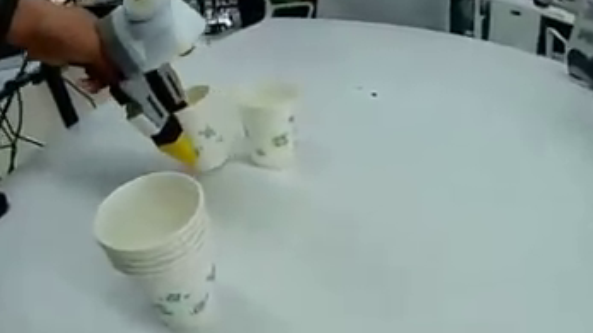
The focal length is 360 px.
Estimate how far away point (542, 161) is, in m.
0.365
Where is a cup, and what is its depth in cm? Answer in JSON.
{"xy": [267, 106], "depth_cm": 36.4}
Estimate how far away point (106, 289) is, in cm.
31.1
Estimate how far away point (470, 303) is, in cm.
24.4
